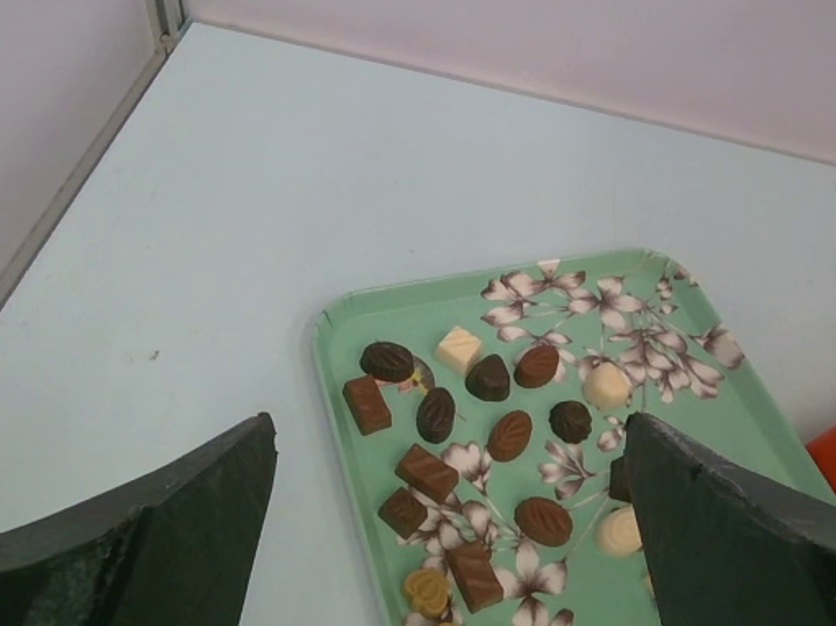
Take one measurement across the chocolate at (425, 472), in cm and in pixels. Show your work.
Actual size ≈ 3.4 cm
Edge pixels: (404, 457), (451, 490)
Apparent size = √((451 - 404)² + (490 - 457)²) = 57 px
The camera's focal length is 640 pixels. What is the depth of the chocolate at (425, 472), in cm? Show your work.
Distance from the camera = focal length × actual size / apparent size = 640 × 3.4 / 57 = 38.2 cm
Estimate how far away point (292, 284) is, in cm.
46.2
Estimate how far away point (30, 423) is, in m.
0.37
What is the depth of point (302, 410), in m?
0.41
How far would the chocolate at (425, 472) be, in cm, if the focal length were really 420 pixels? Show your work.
Distance from the camera = focal length × actual size / apparent size = 420 × 3.4 / 57 = 25.1 cm
